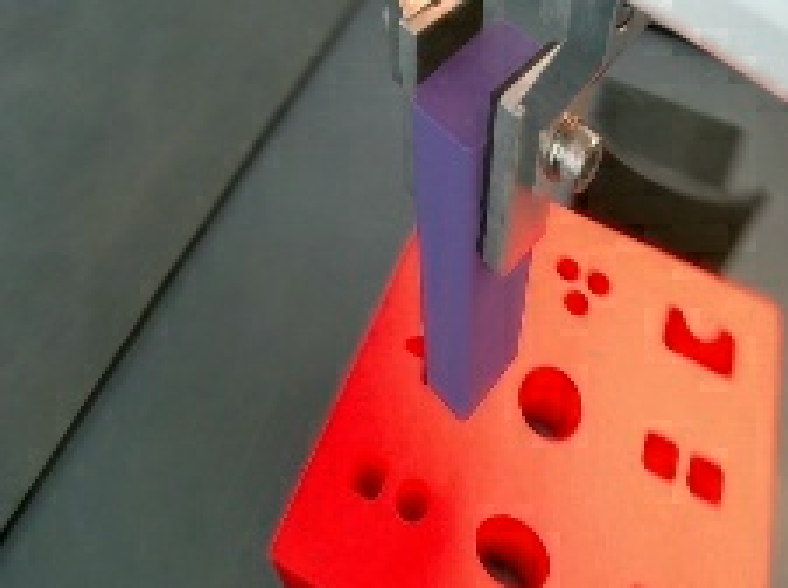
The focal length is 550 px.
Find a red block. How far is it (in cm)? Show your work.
Pixel: (579, 561)
Edge pixels: (344, 385), (769, 575)
Size in pixels = √((769 − 344)² + (575 − 385)²) = 466 px
True size ≈ 22.9 cm
Distance = focal length × true size ÷ size in pixels = 550 × 22.9 ÷ 466 = 27.0 cm
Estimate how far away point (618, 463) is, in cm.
29.1
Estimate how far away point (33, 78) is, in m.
0.321
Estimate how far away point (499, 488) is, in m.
0.281
